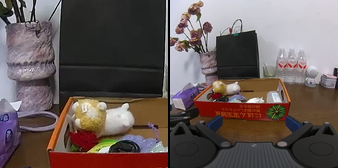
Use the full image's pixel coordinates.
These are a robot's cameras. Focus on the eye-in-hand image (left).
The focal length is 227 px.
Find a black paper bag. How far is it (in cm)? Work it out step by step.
Location: (112, 39)
Edges: (59, 44), (165, 46)
Size in the image = sqrt((165 - 59)^2 + (46 - 44)^2) = 106 px
Physical size ≈ 24.7 cm
Distance = focal length * physical size / size in the image = 227 * 24.7 / 106 = 52.9 cm
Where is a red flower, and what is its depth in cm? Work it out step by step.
Location: (83, 139)
Edges: (70, 141), (98, 141)
Size in the image = 98 - 70 = 28 px
Physical size ≈ 4.6 cm
Distance = focal length * physical size / size in the image = 227 * 4.6 / 28 = 37.3 cm
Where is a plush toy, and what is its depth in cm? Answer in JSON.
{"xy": [101, 118], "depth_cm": 37.6}
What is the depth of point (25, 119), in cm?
53.8
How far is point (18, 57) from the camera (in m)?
0.510
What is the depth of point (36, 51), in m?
0.516
